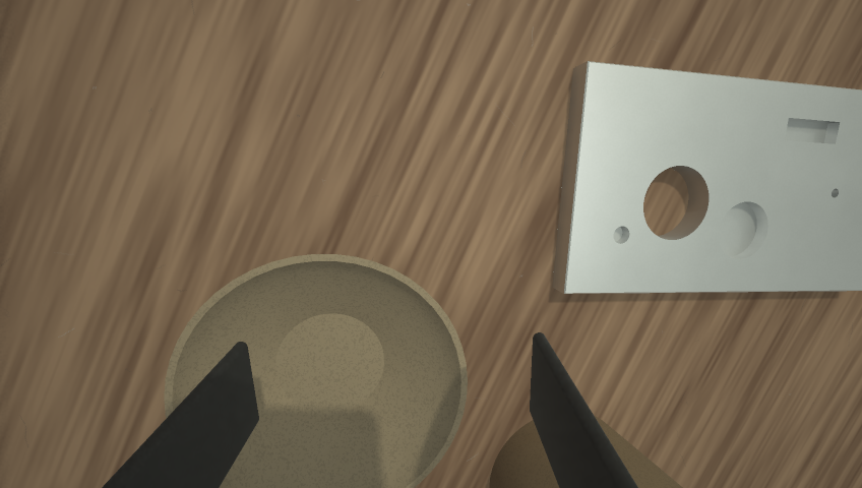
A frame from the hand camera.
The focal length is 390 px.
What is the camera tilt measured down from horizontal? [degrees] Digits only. 76
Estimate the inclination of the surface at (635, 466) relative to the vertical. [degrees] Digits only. 5
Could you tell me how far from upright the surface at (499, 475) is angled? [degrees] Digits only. 5
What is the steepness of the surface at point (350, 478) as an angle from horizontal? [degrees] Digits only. 44
